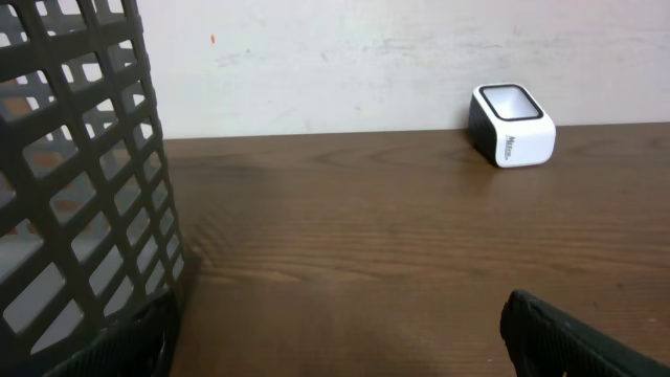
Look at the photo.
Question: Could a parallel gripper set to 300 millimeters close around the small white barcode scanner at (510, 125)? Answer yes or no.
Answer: Yes.

